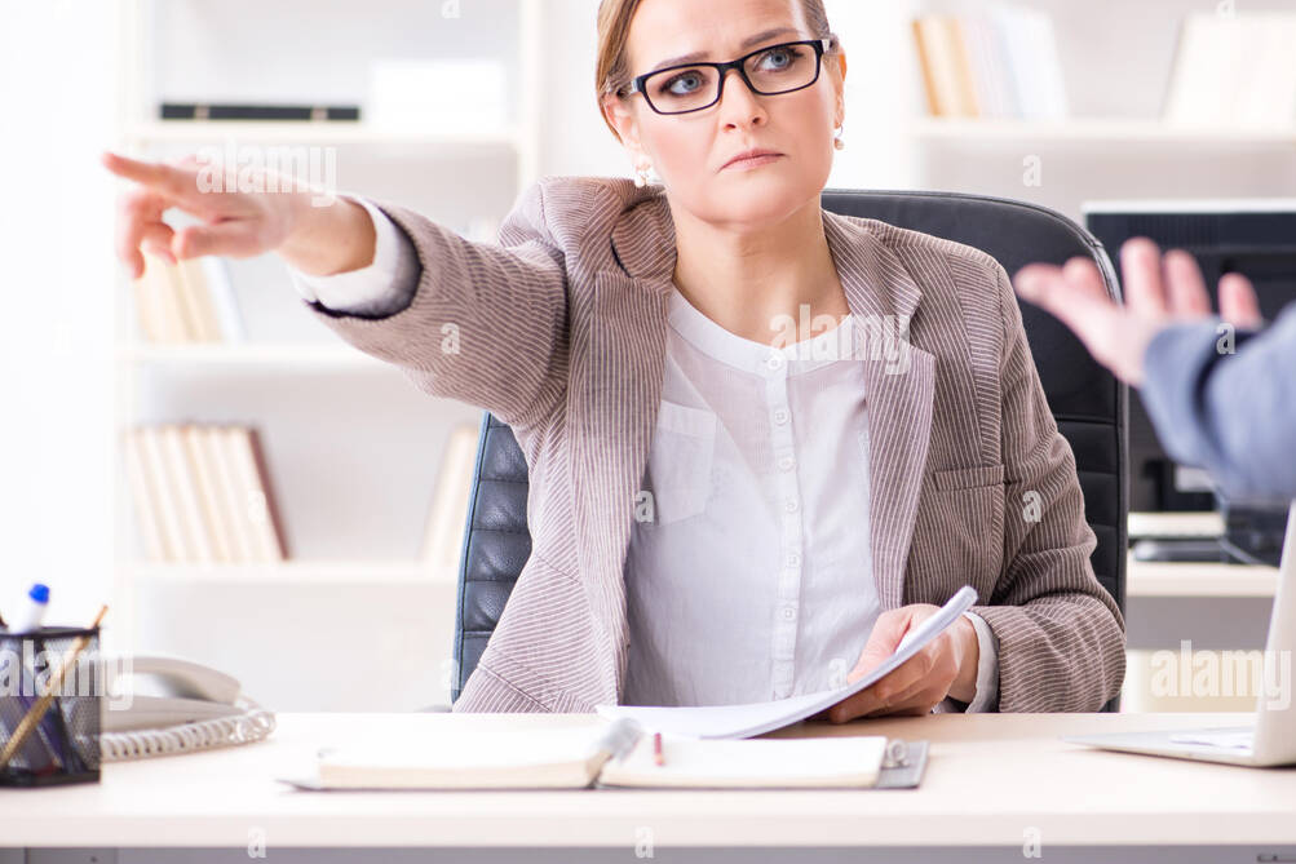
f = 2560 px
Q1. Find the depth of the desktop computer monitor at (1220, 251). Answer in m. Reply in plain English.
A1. From the lens, the desktop computer monitor at (1220, 251) is about 2.91 metres away.

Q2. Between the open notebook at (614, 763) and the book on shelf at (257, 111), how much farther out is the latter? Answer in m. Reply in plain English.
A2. Relative to the camera, the book on shelf at (257, 111) is deeper than the open notebook at (614, 763) by 2.13 metres.

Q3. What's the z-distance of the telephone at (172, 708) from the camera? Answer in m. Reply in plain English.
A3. Along the camera's viewing axis, the telephone at (172, 708) is 1.61 metres out.

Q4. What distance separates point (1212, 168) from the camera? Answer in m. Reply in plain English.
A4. The picture puts point (1212, 168) at a depth of 3.79 metres.

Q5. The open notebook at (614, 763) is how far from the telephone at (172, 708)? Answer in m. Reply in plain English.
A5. Going straight from the telephone at (172, 708) to the open notebook at (614, 763) covers 0.31 metres.

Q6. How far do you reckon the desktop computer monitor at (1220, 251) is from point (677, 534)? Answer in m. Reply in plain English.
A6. The 3D distance between the desktop computer monitor at (1220, 251) and point (677, 534) comes to 1.12 metres.

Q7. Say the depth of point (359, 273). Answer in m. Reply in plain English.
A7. The distance between the camera and point (359, 273) comes out to 1.75 metres.

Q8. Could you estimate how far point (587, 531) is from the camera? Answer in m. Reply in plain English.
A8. Point (587, 531) lies at roughly 1.93 metres from the camera.

